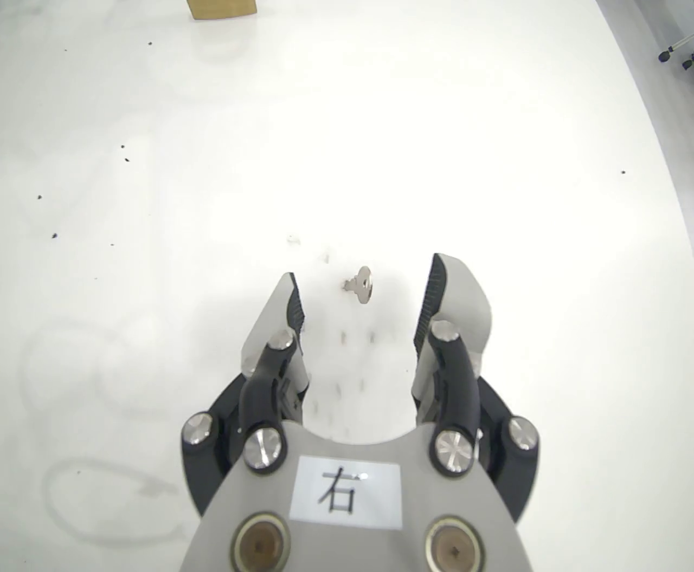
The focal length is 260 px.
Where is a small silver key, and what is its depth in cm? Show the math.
Location: (362, 284)
Edges: (354, 294), (371, 273)
Apparent size = sqrt((371 - 354)**2 + (294 - 273)**2) = 27 px
Real size ~ 1.6 cm
Depth = focal length * real size / apparent size = 260 * 1.6 / 27 = 15.4 cm
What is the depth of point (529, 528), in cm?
15.4
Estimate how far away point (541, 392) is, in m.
0.17
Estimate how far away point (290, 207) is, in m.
0.16
